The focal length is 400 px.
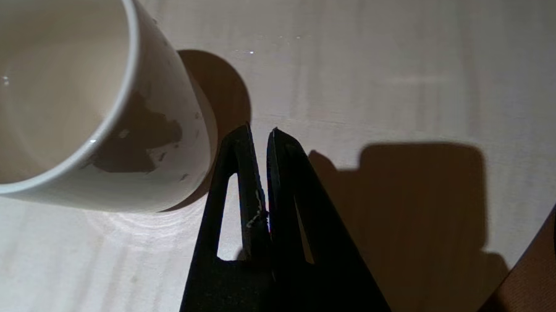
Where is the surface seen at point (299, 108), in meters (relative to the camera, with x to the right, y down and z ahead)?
(0.009, -0.022, 0.186)

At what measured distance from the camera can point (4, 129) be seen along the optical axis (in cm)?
12.9

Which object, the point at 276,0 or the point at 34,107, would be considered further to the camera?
the point at 276,0

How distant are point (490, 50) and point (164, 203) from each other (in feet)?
0.487

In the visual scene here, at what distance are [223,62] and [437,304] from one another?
0.144 meters

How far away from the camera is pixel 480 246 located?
16.5cm

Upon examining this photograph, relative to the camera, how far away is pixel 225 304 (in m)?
0.075

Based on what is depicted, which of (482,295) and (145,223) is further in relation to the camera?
(145,223)

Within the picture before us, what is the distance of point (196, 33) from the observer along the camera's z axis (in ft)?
0.665

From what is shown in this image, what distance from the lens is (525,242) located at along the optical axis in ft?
0.533

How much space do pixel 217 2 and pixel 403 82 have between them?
102 millimetres

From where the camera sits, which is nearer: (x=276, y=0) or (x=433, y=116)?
(x=433, y=116)

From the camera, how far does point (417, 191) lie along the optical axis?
0.563 ft

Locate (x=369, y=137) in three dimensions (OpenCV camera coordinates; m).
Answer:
(0.039, -0.008, 0.178)

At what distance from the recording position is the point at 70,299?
18.1cm

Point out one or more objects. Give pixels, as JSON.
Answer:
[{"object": "cup", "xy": [41, 80]}]

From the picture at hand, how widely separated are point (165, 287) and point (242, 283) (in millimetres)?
112

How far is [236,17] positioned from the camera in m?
0.201
